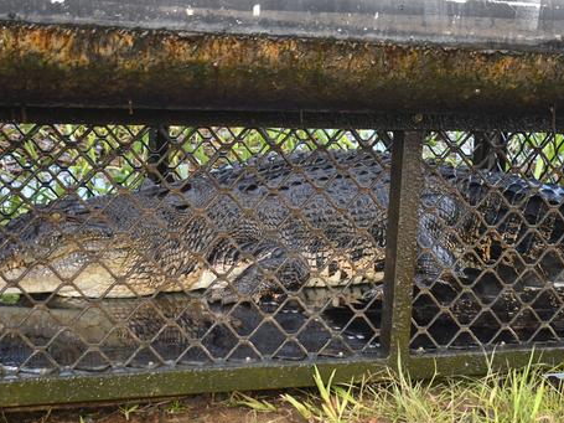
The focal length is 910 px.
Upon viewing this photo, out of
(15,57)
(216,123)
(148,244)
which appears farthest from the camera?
(148,244)

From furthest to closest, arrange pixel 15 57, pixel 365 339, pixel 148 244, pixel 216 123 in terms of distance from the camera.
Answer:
1. pixel 148 244
2. pixel 365 339
3. pixel 216 123
4. pixel 15 57

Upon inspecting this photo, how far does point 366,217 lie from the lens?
12.7 feet

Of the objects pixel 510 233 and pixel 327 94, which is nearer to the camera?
pixel 327 94

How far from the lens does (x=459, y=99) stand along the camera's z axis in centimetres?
200

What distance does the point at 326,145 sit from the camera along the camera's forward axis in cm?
222

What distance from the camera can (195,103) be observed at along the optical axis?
6.22ft

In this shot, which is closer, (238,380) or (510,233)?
(238,380)

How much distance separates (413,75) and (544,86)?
1.05 feet

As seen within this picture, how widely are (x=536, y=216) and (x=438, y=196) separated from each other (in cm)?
47

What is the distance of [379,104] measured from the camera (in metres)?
1.98

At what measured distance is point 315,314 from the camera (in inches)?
91.2

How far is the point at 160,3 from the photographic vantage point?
5.66 feet

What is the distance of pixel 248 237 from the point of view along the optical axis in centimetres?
370

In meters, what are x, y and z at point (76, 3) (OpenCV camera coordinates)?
(-0.38, -0.38, 1.69)

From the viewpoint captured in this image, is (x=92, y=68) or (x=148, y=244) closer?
(x=92, y=68)

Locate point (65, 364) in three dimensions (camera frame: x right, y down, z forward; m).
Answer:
(-0.58, 0.41, 2.47)

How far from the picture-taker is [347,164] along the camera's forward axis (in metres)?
3.18

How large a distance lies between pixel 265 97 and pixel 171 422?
0.87 metres

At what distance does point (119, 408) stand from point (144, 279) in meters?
1.14

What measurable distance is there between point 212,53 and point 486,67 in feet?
1.95

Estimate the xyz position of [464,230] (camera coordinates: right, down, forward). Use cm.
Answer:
(73, 7, 363)

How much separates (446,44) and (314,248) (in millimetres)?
1816
